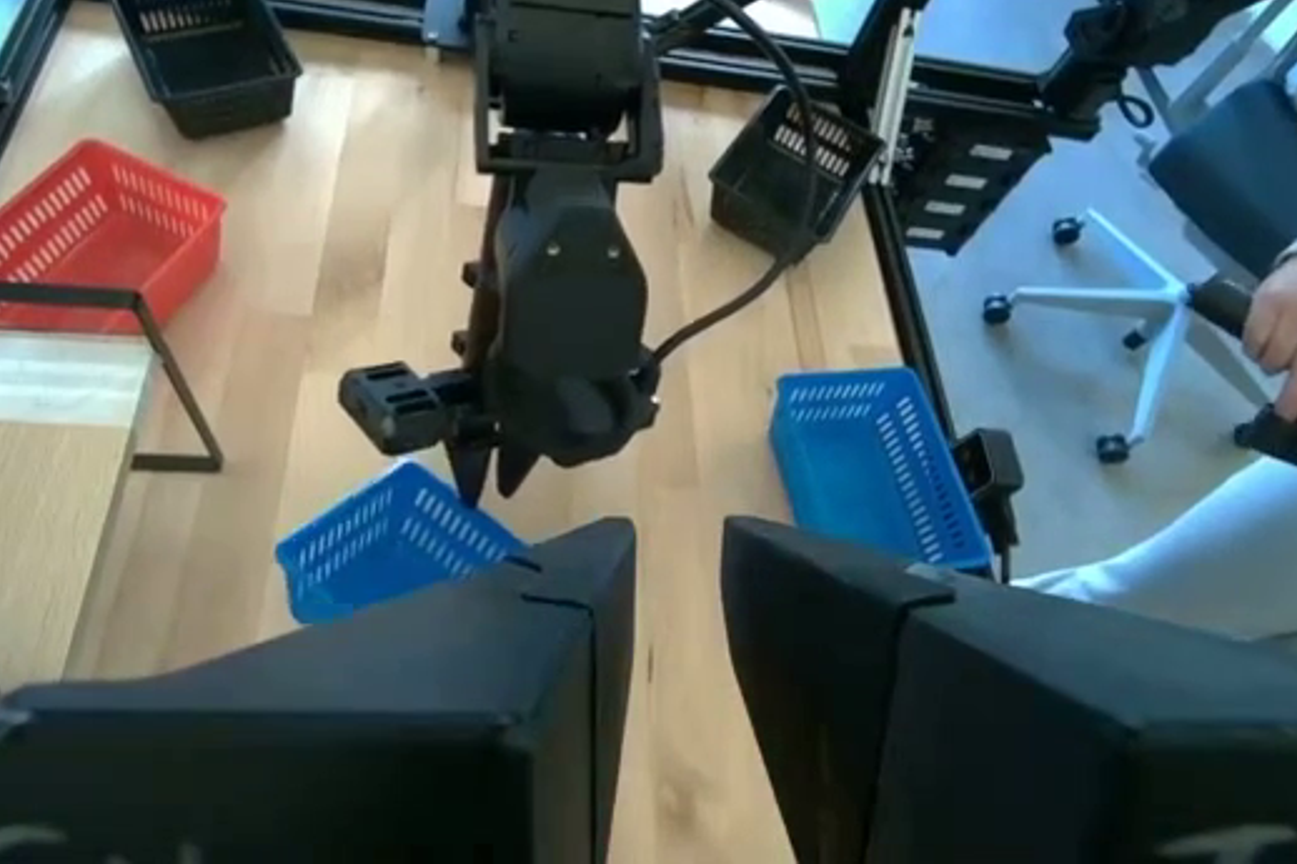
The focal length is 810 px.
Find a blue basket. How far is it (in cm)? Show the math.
Pixel: (875, 487)
Opposite edges: (791, 509), (947, 447)
Size in the image = √((947 - 791)² + (509 - 447)²) = 168 px
Real size ≈ 12.4 cm
Distance from the camera = focal length · real size / size in the image = 810 · 12.4 / 168 = 59.8 cm
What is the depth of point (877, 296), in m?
0.734
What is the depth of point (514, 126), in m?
0.372
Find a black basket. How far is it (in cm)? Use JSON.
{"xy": [219, 63], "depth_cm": 68.7}
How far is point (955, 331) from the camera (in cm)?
177.2
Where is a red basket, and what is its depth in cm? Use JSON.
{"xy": [106, 226], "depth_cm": 58.5}
